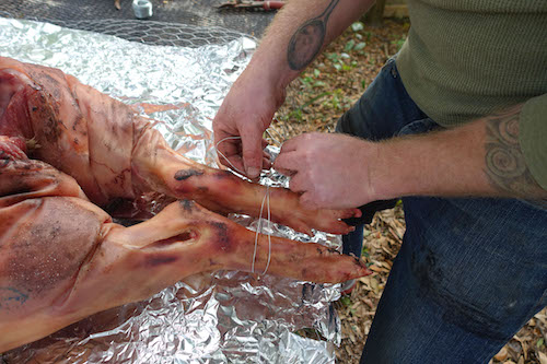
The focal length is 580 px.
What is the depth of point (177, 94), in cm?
109.6
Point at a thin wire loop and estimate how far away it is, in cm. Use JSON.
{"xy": [259, 216], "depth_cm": 81.5}
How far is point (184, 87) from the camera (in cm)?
110.9
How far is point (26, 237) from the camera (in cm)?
67.4
